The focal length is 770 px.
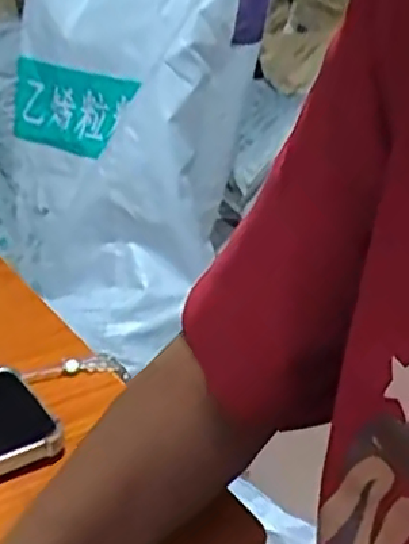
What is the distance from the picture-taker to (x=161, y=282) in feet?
3.510

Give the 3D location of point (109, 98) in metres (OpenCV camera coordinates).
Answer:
(-0.128, -0.231, 1.067)

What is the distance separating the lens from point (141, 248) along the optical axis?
3.436ft

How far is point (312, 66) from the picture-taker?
221.6 cm

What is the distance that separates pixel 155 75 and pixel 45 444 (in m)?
0.637

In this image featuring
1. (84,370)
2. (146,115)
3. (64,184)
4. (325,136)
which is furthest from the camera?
(64,184)

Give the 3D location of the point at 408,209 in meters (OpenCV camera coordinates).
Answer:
(0.058, -0.018, 0.225)

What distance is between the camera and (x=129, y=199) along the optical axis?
96.7cm

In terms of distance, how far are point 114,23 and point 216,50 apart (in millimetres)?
156

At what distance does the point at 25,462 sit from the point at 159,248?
655 millimetres

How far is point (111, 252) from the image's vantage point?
3.515ft

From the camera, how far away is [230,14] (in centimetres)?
92.6

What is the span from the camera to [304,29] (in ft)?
7.637

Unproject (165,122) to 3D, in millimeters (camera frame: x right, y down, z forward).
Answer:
(-47, -179, 961)

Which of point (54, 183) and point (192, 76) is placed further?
point (54, 183)

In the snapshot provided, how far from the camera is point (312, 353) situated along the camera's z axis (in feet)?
0.938

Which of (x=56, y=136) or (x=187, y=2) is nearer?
(x=187, y=2)

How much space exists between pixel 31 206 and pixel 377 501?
99.7 cm

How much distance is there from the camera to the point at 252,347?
29.6 centimetres

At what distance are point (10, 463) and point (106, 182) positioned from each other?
633 mm

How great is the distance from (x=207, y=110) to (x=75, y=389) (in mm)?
599

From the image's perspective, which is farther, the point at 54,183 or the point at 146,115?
the point at 54,183

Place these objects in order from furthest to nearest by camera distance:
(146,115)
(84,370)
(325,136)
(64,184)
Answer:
(64,184)
(146,115)
(84,370)
(325,136)
